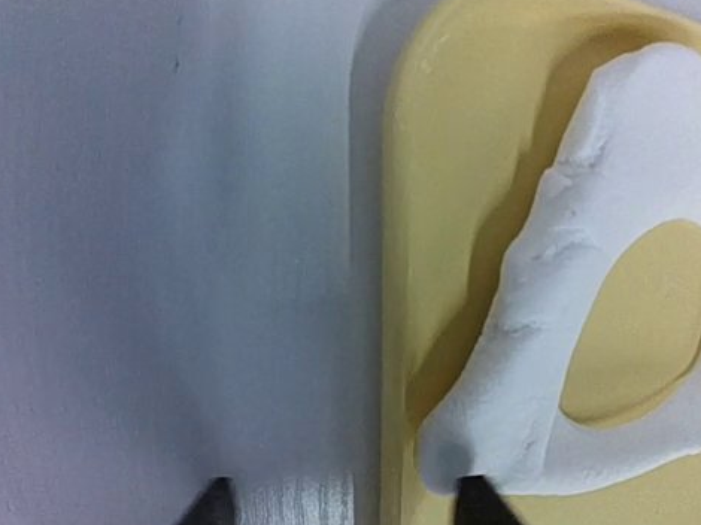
Is point (175, 224) more than 4 cm from where the picture was taken? (yes/no)
=> Yes
What's the z-distance of point (475, 188) from the camera?
=> Approx. 9.9 cm
Depth of point (636, 20) from the viewer?
=> Approx. 9.8 cm
Tell me the distance from the camera to point (378, 291).
=> Approx. 9.9 cm
i need the depth for point (372, 358)
=> Approx. 10.1 cm
What's the range from the camera to point (252, 82)?
=> Approx. 8.7 cm
Taking depth into account, what's the distance between point (252, 82) and point (378, 291)?
=> Approx. 4.6 cm
